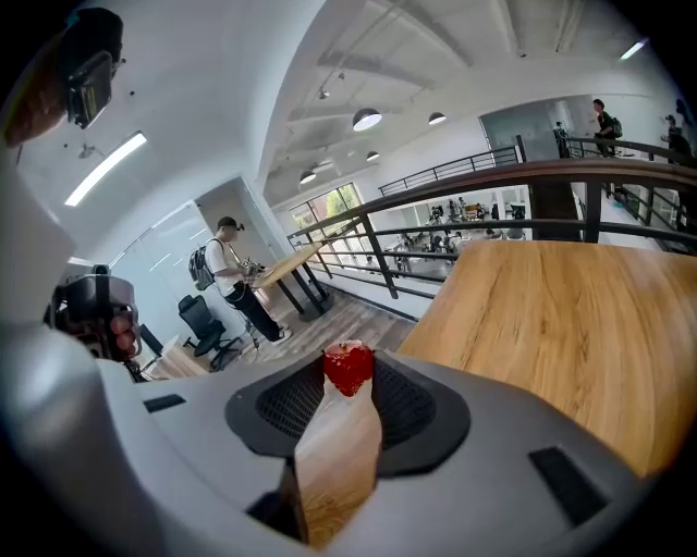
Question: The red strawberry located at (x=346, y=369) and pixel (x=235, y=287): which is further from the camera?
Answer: pixel (x=235, y=287)

